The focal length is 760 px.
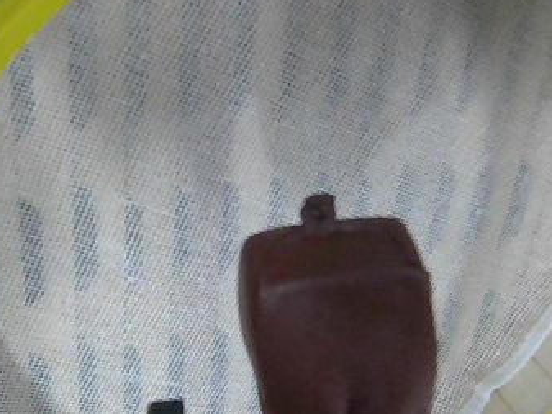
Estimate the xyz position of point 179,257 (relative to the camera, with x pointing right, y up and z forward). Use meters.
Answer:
(-0.030, -0.016, 0.238)

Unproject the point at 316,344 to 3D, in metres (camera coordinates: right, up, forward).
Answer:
(0.007, -0.025, 0.141)

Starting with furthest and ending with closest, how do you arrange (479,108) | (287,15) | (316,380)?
(479,108), (287,15), (316,380)

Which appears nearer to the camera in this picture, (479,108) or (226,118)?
(226,118)

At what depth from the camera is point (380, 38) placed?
0.231 m

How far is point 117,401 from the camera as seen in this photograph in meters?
0.250

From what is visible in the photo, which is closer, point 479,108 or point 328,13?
point 328,13

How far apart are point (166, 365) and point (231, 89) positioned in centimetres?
9.4

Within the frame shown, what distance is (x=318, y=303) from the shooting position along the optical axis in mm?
142

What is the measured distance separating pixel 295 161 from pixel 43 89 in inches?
3.14

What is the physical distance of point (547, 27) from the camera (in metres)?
0.233

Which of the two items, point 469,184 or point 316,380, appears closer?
point 316,380

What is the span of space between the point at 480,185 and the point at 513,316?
4.8 centimetres

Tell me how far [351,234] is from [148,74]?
0.093m

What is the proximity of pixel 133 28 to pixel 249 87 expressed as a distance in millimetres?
38

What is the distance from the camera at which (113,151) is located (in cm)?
22.0

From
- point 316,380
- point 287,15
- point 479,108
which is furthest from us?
point 479,108

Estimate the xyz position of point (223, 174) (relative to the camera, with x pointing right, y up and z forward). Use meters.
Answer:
(-0.016, 0.010, 0.232)

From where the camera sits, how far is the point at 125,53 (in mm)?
211

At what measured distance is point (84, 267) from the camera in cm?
23.0

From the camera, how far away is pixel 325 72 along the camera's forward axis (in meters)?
0.230

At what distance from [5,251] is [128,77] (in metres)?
0.063

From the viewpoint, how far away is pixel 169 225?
0.233 m
